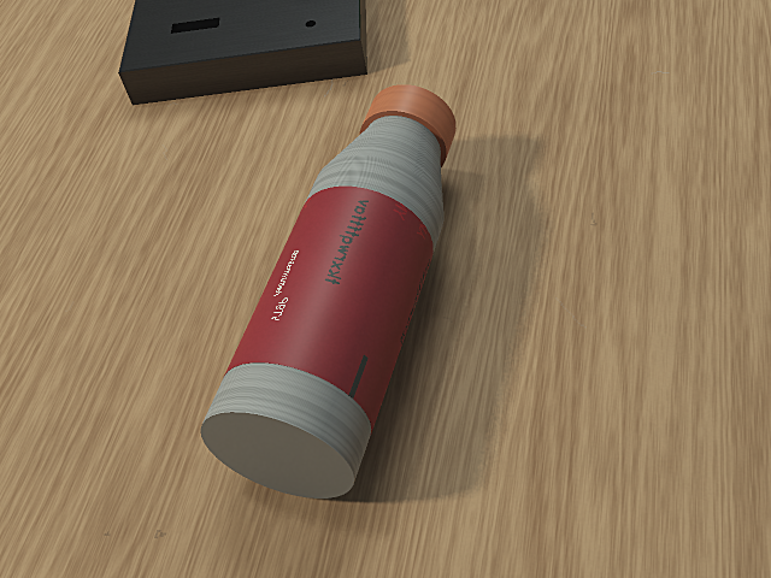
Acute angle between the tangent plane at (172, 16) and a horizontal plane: 0 deg
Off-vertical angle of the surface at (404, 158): 57 deg
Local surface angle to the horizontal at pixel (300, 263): 18 deg
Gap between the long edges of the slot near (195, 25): 6 mm
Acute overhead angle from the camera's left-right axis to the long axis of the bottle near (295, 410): 73 deg
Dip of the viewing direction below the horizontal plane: 50 deg
